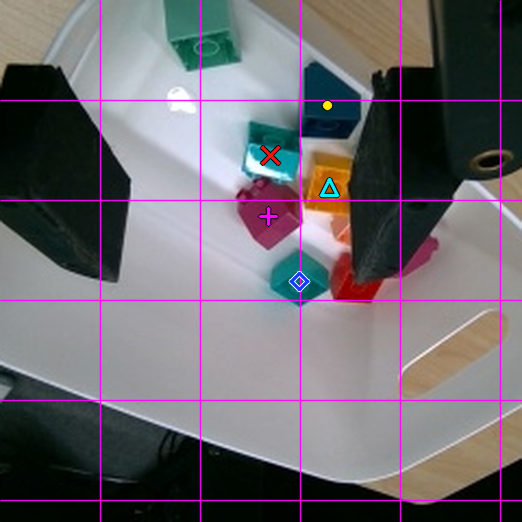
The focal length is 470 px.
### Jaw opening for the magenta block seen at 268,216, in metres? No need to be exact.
Roughly 0.04 m.

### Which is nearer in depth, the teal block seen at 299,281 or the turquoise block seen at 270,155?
The turquoise block.

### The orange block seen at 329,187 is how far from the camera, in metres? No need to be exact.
Roughly 0.30 m.

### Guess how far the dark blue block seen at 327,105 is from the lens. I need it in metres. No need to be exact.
Roughly 0.26 m.

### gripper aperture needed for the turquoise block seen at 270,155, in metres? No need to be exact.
Roughly 0.03 m.

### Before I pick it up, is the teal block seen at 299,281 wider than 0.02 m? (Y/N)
Y.

